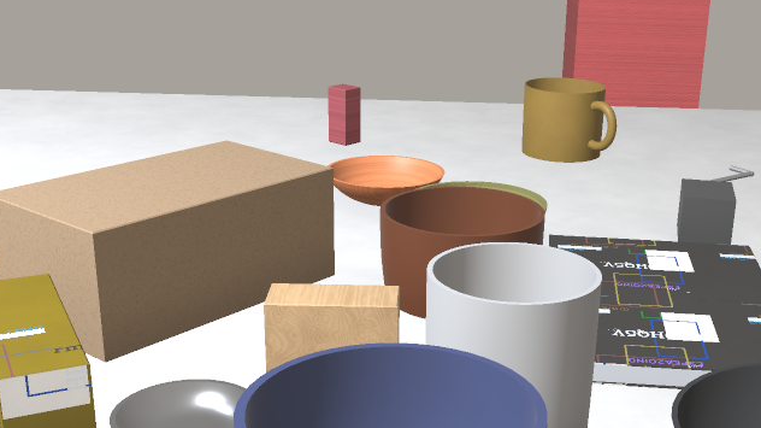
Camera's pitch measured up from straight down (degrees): 72
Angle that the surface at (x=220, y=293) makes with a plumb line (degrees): 0
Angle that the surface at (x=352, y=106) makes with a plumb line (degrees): 0
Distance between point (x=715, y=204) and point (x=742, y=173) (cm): 25
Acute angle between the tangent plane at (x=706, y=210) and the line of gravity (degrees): 0
